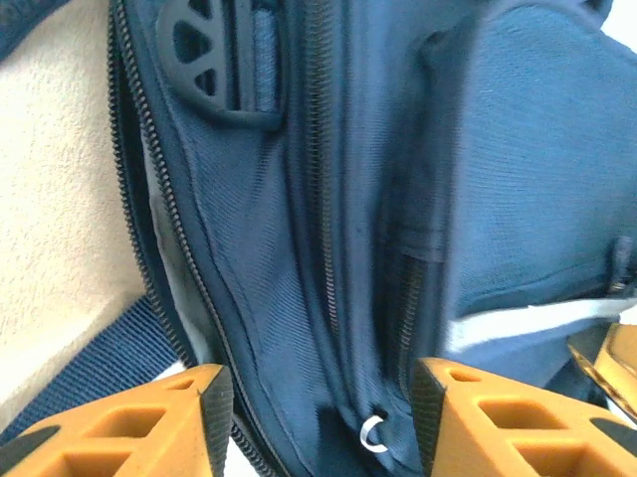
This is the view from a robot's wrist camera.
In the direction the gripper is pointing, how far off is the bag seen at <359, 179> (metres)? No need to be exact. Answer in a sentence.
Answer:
The fingertips would come level with the bag seen at <359, 179> after a forward move of 0.04 m.
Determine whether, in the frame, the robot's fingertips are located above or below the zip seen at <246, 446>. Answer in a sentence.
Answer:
The robot's fingertips appear above the zip seen at <246, 446> in the frame.
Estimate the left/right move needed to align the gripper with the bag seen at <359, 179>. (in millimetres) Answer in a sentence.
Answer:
Compared with the fingertips, the bag seen at <359, 179> sits off to the side by 10 mm to the right.
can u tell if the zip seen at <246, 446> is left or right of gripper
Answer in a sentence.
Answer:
The zip seen at <246, 446> is positioned to the gripper's left.
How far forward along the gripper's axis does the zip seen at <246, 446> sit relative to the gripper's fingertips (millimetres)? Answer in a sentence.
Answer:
The along-axis distance from the fingertips to the zip seen at <246, 446> works out to 8 mm.
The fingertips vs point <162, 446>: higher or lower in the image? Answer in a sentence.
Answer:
The fingertips are higher in the image.
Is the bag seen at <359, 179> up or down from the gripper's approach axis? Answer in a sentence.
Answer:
In the gripper's own frame, pointing straight at the bag seen at <359, 179> requires the gripper to move up.
